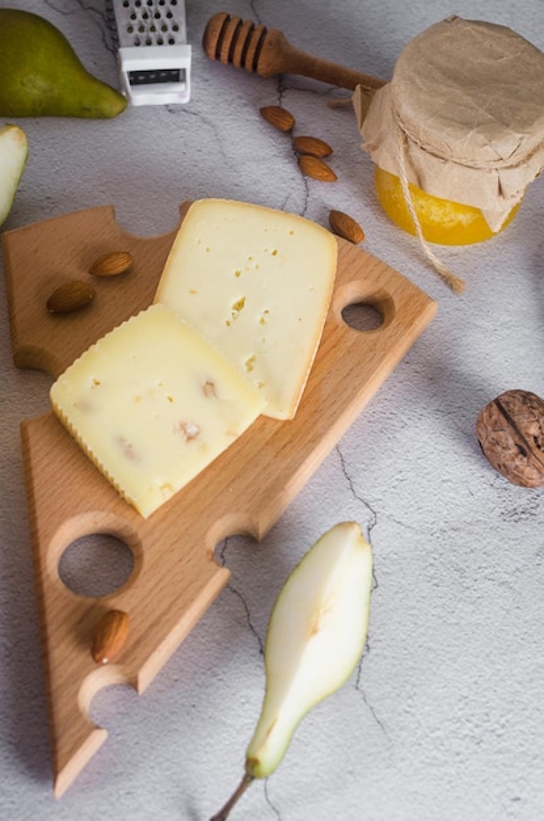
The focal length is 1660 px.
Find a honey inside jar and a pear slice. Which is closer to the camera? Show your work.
Honey inside jar: pixel (434, 214), depth ~ 78.6 cm
Pear slice: pixel (311, 643), depth ~ 64.5 cm
Compare the depths: 64.5 < 78.6
Answer: pear slice
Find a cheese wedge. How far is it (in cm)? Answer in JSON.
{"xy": [254, 291], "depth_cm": 73.2}
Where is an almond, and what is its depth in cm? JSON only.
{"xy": [109, 635], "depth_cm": 65.5}
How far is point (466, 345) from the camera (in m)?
0.785
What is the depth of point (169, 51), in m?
0.820
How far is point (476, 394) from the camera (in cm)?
77.0
